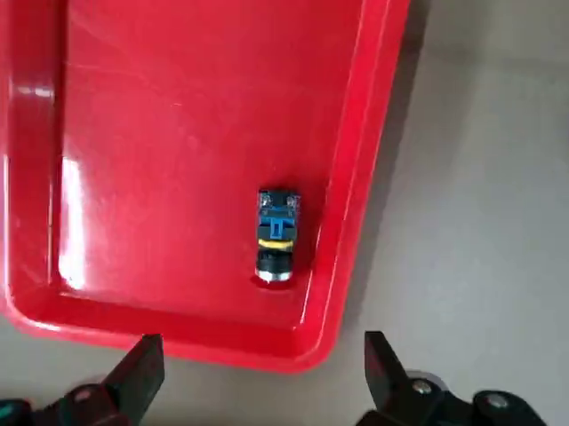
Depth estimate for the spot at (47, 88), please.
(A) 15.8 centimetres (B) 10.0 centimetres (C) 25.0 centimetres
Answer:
C
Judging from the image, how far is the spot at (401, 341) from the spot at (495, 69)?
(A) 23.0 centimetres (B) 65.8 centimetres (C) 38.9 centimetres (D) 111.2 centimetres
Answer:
A
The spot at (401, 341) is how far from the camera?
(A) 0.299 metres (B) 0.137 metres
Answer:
A
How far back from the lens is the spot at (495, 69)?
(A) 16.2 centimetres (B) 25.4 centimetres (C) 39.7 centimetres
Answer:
B
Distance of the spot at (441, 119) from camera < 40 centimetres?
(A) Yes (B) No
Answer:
A
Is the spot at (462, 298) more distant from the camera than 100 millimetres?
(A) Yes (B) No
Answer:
A
